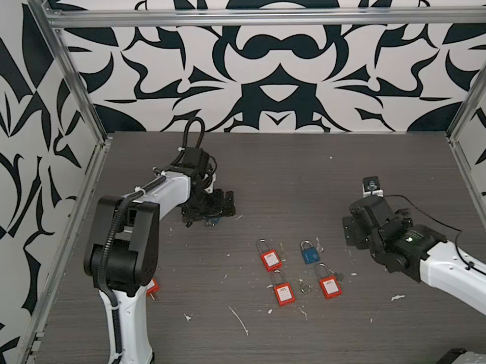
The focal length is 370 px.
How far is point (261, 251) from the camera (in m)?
0.96
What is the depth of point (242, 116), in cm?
123.8
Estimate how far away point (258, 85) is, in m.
1.15
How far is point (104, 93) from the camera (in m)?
1.15
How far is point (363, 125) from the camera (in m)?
1.28
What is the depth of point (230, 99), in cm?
118.0
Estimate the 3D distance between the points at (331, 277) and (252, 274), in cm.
19.5
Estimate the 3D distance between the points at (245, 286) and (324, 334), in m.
0.21
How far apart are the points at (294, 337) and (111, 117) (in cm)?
88.9
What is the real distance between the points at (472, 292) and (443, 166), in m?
0.80
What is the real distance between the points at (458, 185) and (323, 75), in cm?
53.4
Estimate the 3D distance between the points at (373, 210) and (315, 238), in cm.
37.4
